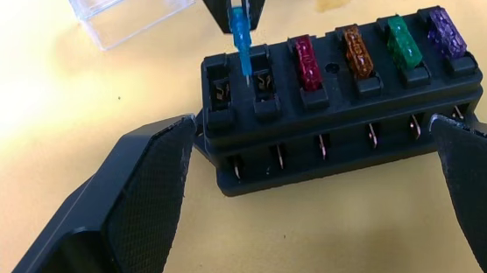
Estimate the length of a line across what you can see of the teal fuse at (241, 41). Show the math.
Actual size ≈ 2.7 cm
Edges: (238, 6), (245, 78)
Size in the image = √((245 − 238)² + (78 − 6)²) = 72 px
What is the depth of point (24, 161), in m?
0.14
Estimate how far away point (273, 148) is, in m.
0.12
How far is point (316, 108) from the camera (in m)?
0.12
